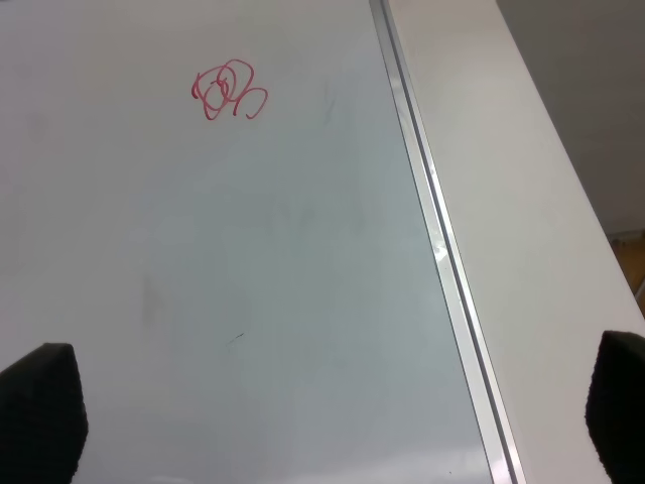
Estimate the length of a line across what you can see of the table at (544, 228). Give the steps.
Physical size ≈ 11.1 cm
Edge pixels: (460, 253), (595, 214)
Size in the image = √((595 − 460)² + (253 − 214)²) = 141 px
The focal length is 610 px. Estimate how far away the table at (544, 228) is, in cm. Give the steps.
Distance from the camera = focal length × physical size ÷ size in the image = 610 × 11.1 ÷ 141 = 48.0 cm
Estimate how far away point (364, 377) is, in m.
0.39
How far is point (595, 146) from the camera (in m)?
1.13
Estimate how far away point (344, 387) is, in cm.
38.8
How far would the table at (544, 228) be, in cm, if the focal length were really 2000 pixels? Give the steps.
Distance from the camera = focal length × physical size ÷ size in the image = 2000 × 11.1 ÷ 141 = 157.4 cm
